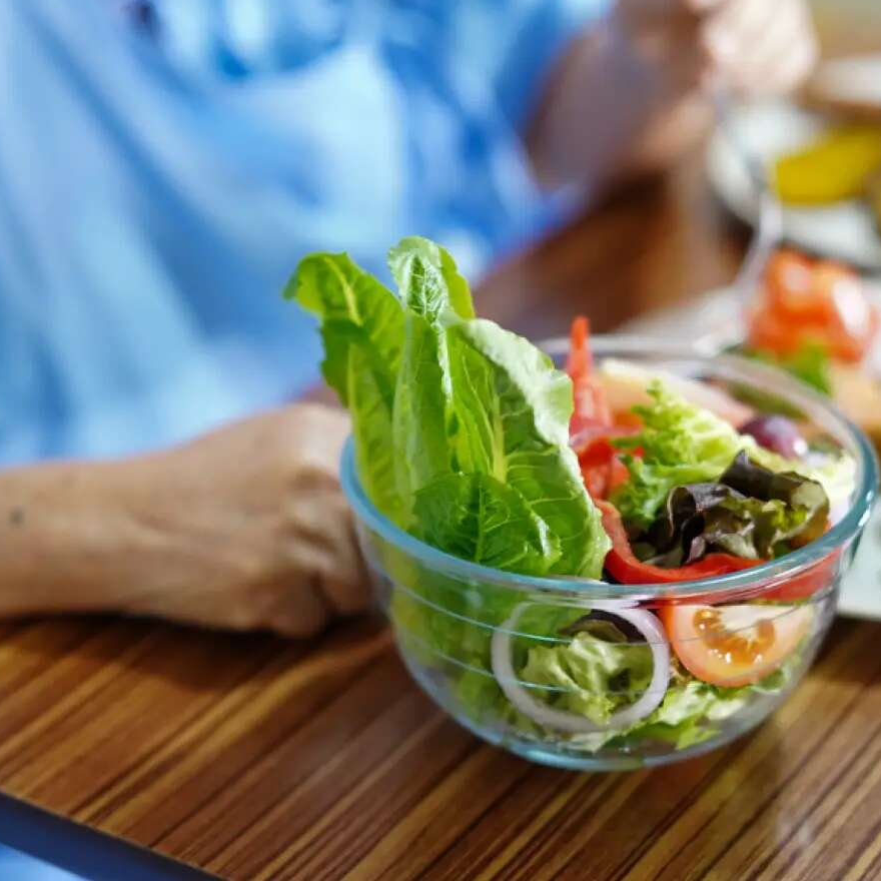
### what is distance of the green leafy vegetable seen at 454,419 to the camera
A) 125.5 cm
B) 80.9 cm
B)

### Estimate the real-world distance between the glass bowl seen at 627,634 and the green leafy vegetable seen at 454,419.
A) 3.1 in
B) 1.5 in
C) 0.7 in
A)

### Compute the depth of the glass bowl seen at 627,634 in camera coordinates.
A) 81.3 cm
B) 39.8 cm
A)

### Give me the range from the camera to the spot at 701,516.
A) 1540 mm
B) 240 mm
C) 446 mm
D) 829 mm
D)

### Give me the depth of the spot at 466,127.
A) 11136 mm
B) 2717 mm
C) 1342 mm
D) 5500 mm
C)

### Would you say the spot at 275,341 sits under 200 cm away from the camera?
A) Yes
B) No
A)

